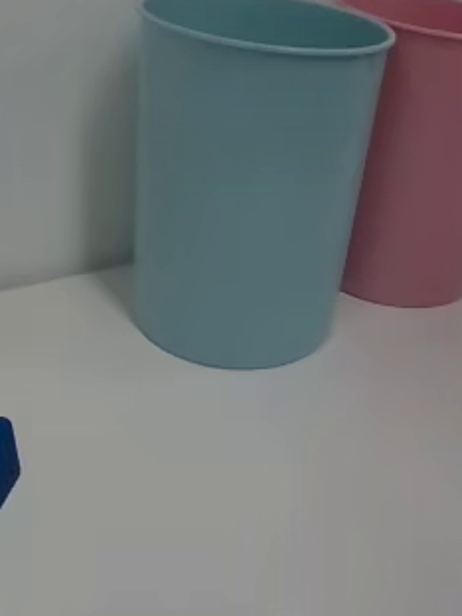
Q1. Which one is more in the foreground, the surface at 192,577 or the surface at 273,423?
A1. surface at 192,577

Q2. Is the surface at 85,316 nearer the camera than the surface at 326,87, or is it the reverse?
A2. surface at 326,87

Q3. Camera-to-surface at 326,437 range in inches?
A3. 18.3

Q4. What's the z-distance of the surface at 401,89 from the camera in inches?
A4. 20.5

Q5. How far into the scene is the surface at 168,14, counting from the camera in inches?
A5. 20.0

